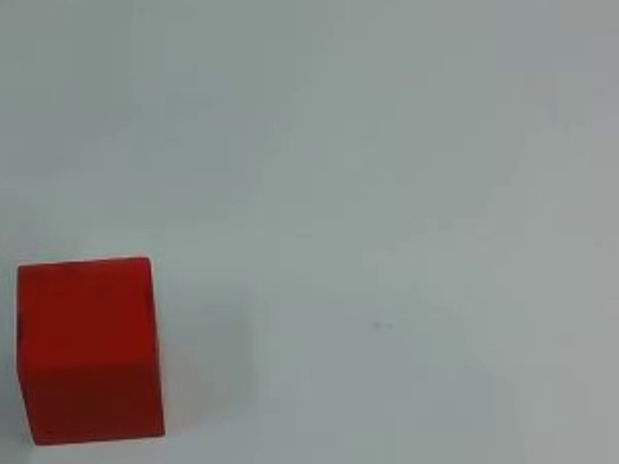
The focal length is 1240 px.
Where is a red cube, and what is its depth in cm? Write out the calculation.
Position in the image: (86, 334)
Edge pixels: (80, 261), (94, 441)
Size in pixels = sqrt((94 - 80)**2 + (441 - 261)**2) = 181 px
True size ~ 6.7 cm
Depth = focal length * true size / size in pixels = 1240 * 6.7 / 181 = 45.9 cm
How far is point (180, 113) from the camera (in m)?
0.583
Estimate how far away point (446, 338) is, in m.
0.489
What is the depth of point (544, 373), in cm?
47.6
